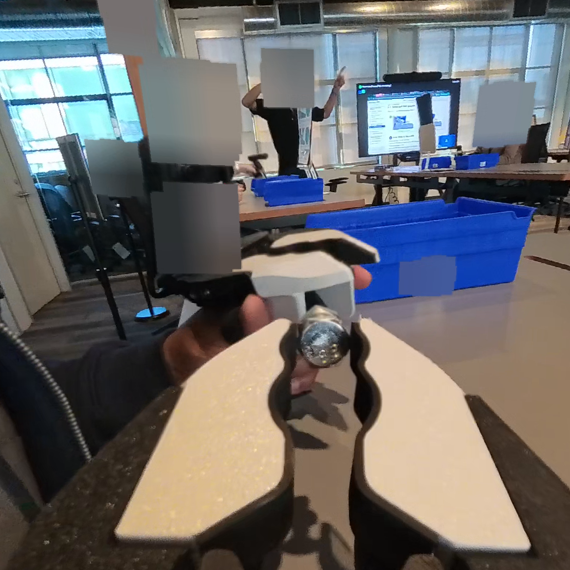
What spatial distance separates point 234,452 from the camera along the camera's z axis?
7.5 centimetres

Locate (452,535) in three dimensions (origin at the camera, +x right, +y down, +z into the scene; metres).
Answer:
(0.028, 0.041, 0.057)

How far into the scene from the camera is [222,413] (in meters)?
0.09

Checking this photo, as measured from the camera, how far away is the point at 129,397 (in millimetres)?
322

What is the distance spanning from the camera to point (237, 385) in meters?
0.10

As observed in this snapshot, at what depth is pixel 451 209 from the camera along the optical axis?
71.9cm

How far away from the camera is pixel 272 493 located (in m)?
0.07

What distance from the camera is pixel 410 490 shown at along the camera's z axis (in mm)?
65

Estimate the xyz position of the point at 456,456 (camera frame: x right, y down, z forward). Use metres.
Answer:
(0.035, 0.035, 0.072)

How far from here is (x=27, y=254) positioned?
3.62m

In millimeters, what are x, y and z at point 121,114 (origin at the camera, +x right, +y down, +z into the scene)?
(-1969, -2021, 5554)

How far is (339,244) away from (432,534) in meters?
0.18

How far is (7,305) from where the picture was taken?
3.00 metres
